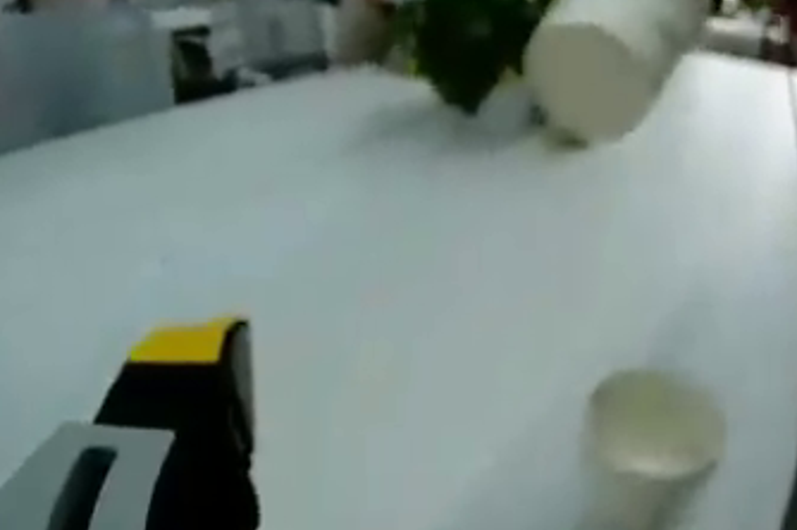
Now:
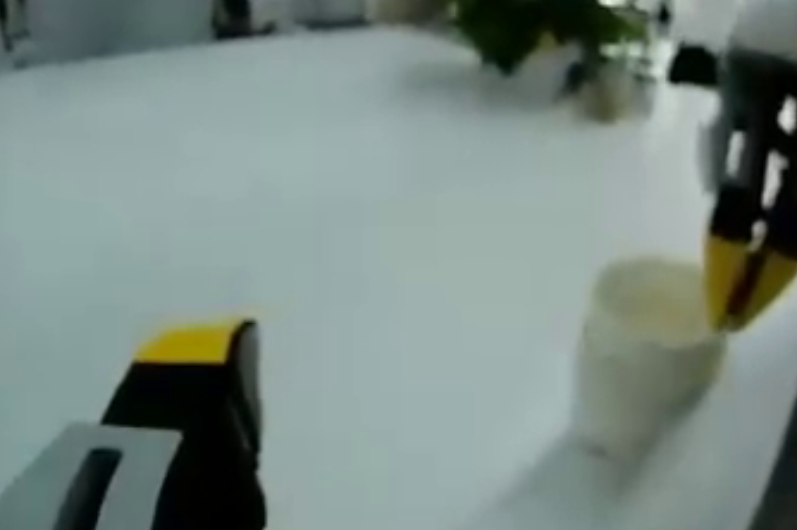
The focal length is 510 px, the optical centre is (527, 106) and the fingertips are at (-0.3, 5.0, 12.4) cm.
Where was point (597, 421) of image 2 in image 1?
[607, 502]
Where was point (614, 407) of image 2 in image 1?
[625, 486]
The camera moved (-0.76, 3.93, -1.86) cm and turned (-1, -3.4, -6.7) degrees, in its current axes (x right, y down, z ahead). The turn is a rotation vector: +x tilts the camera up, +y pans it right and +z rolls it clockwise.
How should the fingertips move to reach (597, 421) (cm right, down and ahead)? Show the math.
In image 1: (607, 502)
Lens distortion: too large to triangulate
Estimated depth ~ 23.0 cm
Right of the camera ~ 3.7 cm
Down from the camera ~ 16.6 cm
Offset = (right, down, depth) - fingertips = (3.7, 16.6, 23.0) - (-0.3, 5.0, 12.4) = (4.0, 11.6, 10.6) cm
Between the fingers? no
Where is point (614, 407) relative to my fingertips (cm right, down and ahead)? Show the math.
In image 1: (625, 486)
Lens distortion: too large to triangulate
Estimated depth ~ 21.6 cm
Right of the camera ~ 4.3 cm
Down from the camera ~ 14.7 cm
Offset = (right, down, depth) - fingertips = (4.3, 14.7, 21.6) - (-0.3, 5.0, 12.4) = (4.6, 9.7, 9.2) cm
Between the fingers? no
